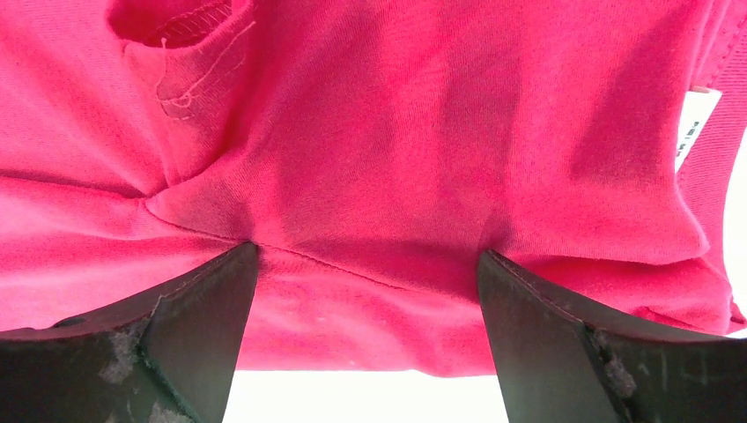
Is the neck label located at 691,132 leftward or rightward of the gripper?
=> right
